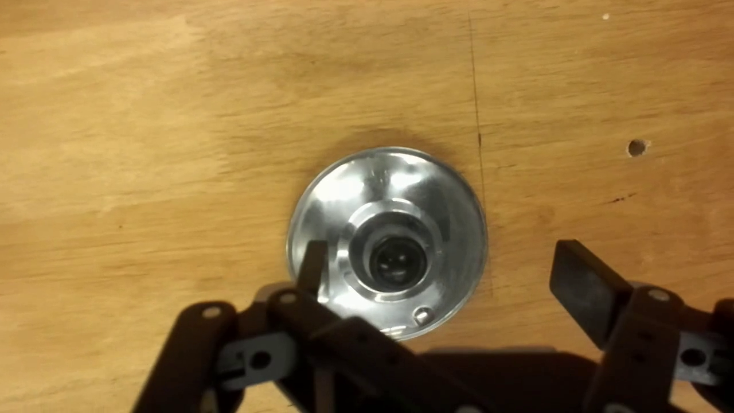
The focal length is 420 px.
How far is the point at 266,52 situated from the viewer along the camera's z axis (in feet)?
0.593

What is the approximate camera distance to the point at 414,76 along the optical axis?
0.188 meters

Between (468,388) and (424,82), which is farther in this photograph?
(424,82)

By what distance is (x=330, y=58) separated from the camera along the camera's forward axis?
0.601ft

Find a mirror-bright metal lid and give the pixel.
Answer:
(385, 221)

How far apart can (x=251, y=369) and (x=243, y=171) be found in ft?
0.331

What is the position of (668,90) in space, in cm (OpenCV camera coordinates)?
(14.2, -5.6, 19.8)

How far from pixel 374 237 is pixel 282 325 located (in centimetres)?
8.1

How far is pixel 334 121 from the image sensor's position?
18.8 cm

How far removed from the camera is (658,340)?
0.091m

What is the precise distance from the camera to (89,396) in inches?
7.99

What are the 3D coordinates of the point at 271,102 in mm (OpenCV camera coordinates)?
(-42, -46, 185)

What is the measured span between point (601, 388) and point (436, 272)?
117 mm

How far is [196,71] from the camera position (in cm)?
18.0

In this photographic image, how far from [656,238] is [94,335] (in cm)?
27.8

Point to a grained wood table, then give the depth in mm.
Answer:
[172, 143], 184 mm

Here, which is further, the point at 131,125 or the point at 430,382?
the point at 131,125

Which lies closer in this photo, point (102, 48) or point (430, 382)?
point (430, 382)

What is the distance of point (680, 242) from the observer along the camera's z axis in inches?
8.44
